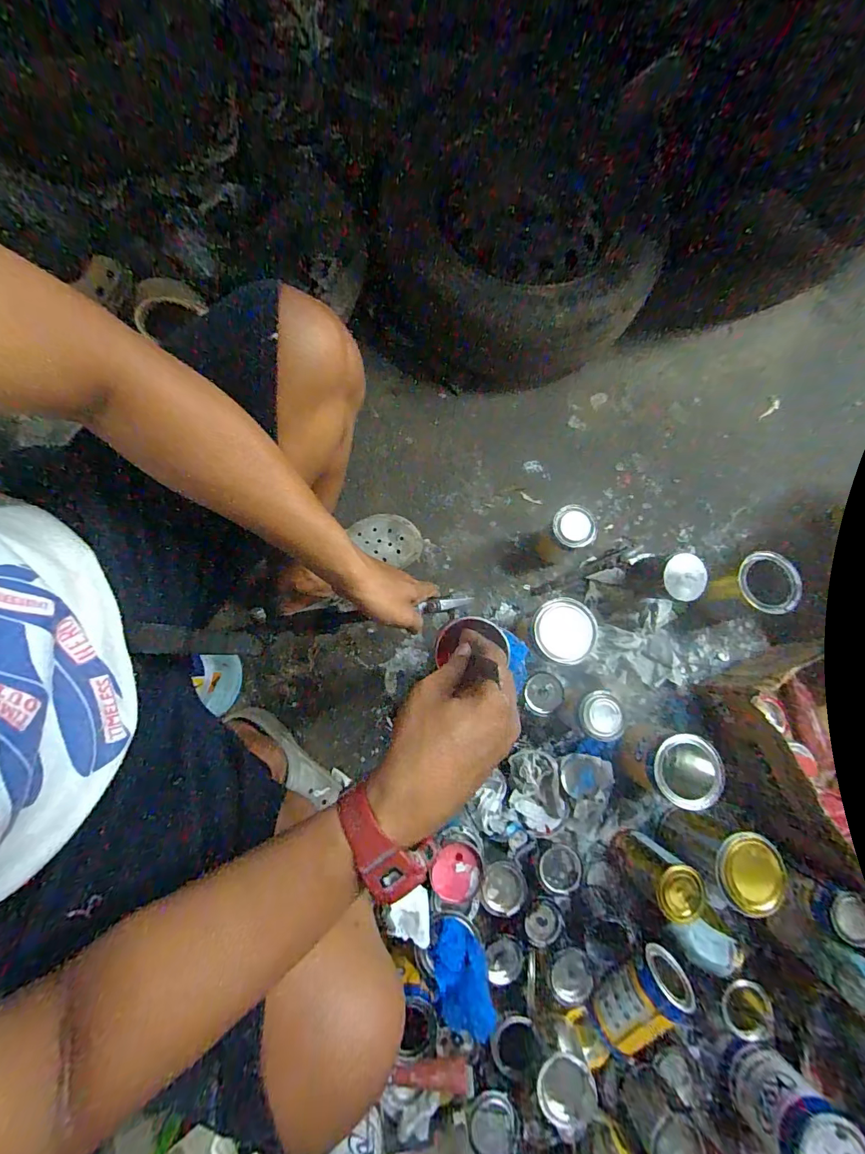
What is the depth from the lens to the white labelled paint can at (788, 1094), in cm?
58.0
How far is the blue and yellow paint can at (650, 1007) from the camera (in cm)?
58.7
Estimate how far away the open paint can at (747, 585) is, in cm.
75.9
